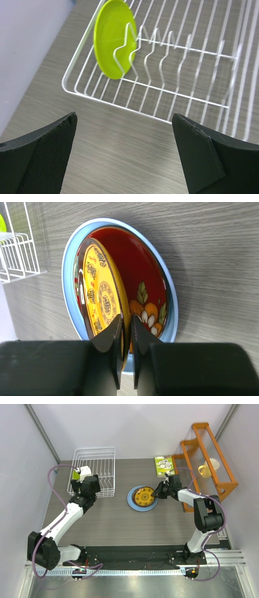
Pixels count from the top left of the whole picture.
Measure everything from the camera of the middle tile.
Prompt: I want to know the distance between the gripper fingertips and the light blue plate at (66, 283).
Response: 15.2 cm

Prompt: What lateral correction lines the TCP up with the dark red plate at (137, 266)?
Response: 1.0 cm to the right

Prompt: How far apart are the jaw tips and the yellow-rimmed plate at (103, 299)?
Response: 3.7 cm

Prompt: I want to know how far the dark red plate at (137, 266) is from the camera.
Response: 15.3 cm

